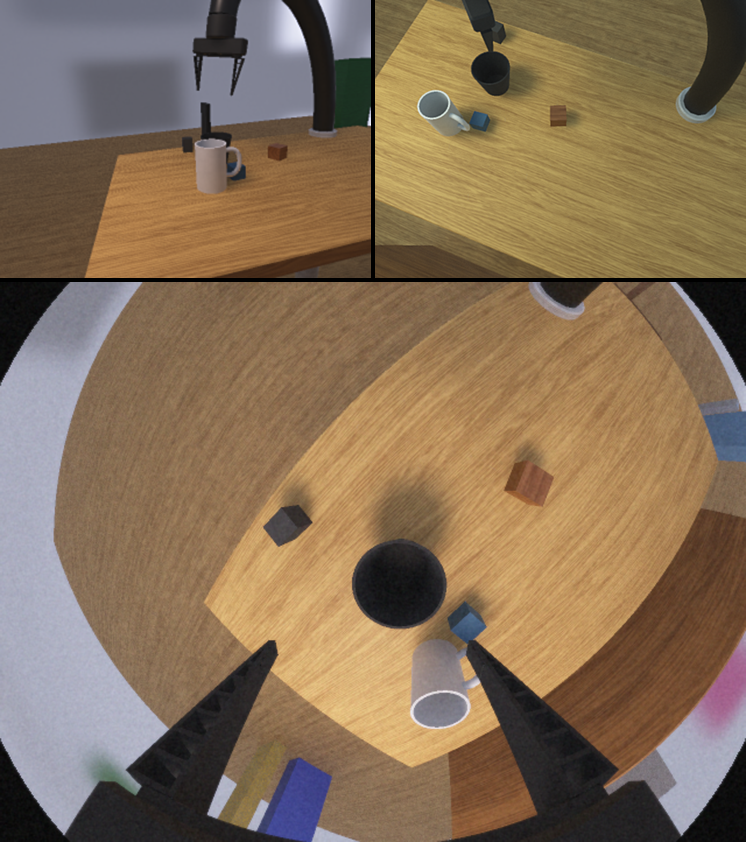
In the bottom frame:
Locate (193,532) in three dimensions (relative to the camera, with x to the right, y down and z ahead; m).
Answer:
(-1.180, -0.196, 1.401)

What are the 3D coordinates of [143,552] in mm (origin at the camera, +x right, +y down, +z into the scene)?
(-1910, -83, 1538)

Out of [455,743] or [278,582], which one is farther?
[455,743]

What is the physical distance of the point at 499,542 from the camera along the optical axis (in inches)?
11.06

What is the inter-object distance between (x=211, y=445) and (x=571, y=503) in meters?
1.695

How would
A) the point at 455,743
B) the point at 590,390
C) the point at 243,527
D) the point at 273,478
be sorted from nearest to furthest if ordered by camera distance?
the point at 590,390 → the point at 455,743 → the point at 273,478 → the point at 243,527

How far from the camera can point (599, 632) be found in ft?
0.944

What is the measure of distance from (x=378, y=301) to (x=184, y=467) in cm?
155.7

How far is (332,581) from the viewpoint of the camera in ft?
1.062

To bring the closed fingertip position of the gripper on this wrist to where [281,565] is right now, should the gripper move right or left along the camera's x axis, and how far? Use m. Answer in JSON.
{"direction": "left", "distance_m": 0.122}

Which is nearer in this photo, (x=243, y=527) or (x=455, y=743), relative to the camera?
(x=455, y=743)

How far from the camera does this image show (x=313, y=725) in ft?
5.601

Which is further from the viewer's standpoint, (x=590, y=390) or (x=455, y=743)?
(x=455, y=743)

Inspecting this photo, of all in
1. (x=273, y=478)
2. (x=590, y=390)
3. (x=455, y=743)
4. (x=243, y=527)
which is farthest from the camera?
(x=243, y=527)

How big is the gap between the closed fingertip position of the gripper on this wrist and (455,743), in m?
0.425

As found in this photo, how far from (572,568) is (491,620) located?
5.37 inches

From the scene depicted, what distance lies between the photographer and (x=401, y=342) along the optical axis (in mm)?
955

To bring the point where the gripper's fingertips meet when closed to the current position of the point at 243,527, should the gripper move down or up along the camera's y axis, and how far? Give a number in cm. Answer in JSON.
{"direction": "up", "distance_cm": 24.1}

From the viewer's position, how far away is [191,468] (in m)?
1.288

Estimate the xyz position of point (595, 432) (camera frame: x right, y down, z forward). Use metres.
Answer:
(0.295, -0.171, 0.219)

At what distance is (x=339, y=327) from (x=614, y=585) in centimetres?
156.4

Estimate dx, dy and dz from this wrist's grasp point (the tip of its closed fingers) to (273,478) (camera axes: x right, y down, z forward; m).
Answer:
(-0.526, -0.483, 1.119)

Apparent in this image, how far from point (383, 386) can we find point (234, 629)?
41.7 cm

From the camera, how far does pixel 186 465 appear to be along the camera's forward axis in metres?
1.286

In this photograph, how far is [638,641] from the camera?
325mm

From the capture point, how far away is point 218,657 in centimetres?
166.6

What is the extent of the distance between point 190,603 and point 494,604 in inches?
78.56
